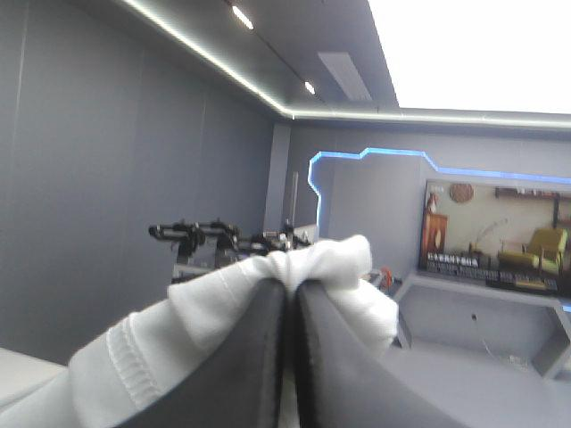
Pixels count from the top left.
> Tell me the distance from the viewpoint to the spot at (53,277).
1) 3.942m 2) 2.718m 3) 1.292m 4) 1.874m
2)
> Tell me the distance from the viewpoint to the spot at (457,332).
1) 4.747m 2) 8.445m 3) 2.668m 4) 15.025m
1)
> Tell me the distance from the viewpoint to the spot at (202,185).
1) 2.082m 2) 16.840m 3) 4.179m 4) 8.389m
3)
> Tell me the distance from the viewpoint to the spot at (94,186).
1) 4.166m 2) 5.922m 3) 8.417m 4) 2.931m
4)
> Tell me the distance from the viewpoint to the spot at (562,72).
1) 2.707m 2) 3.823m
1)
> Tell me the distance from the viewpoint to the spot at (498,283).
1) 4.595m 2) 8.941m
1)
